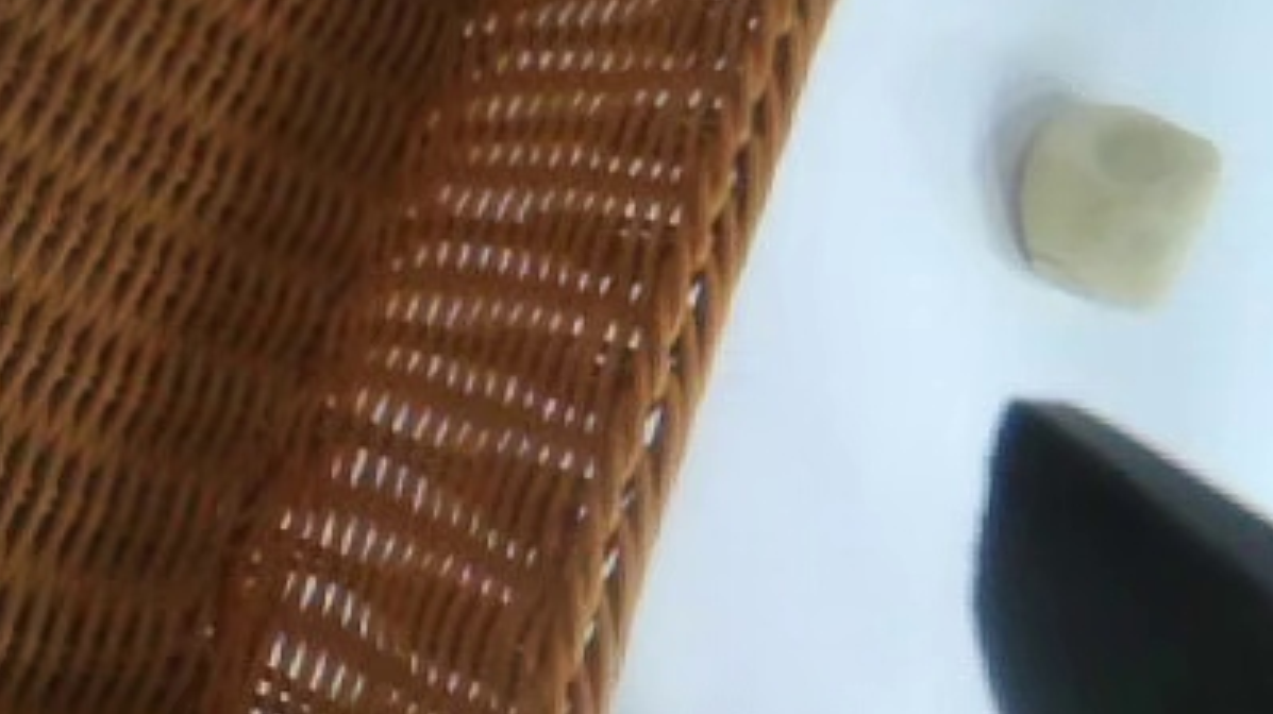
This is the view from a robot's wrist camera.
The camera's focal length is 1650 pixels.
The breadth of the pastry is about 5.4 centimetres.
